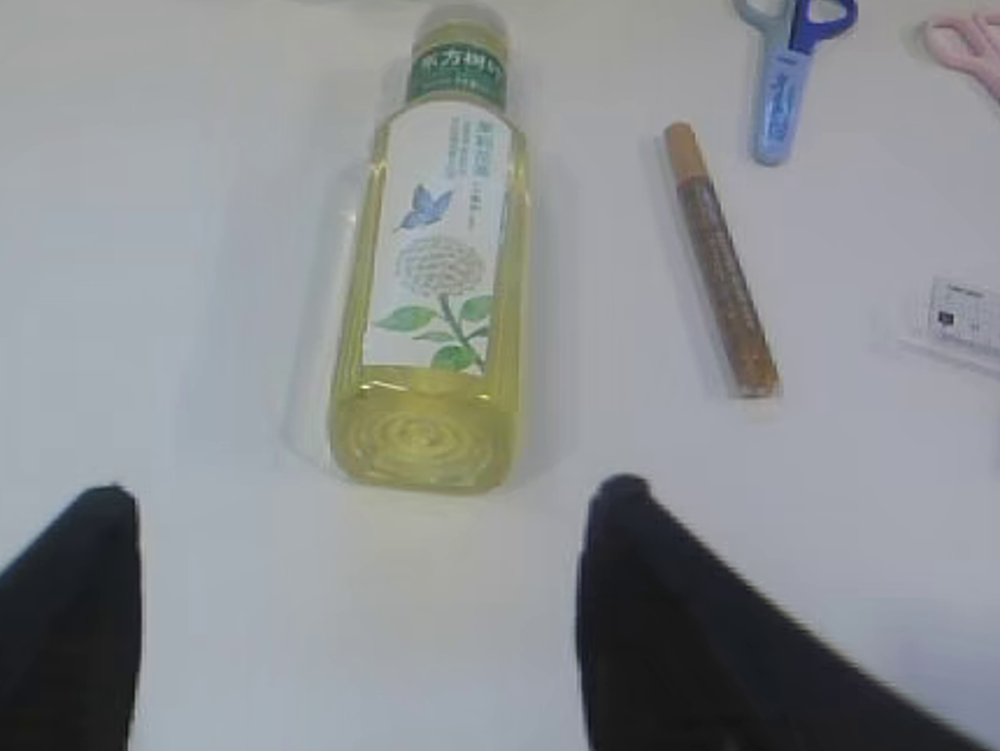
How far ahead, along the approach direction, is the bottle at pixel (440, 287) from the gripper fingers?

23.4 cm

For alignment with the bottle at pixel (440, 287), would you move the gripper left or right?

right

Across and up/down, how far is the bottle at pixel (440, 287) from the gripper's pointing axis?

right 2.9 cm, then down 6.5 cm

